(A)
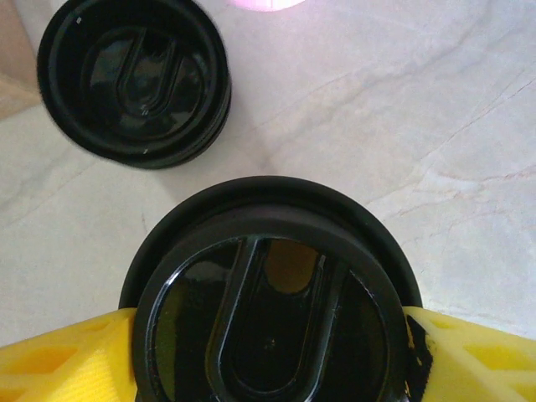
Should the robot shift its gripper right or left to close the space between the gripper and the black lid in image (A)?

left

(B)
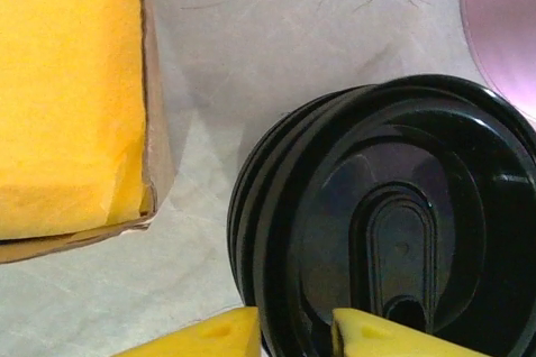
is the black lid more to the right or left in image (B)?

right

